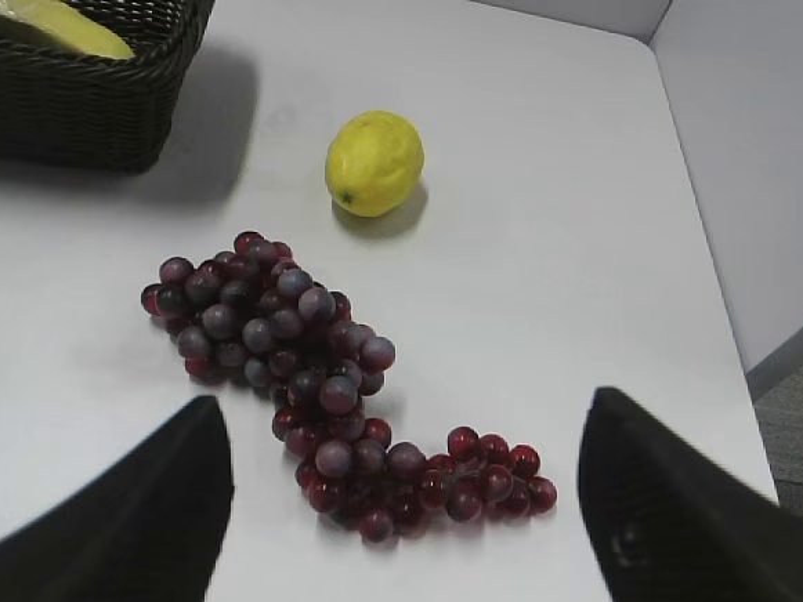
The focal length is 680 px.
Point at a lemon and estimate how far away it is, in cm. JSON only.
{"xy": [376, 164], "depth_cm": 39.8}
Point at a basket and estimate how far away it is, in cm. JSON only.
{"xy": [75, 97], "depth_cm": 36.2}
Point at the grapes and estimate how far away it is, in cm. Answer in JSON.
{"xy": [318, 380], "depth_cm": 31.1}
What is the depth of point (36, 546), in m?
0.074
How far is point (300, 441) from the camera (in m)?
0.306
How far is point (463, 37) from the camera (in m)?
0.583
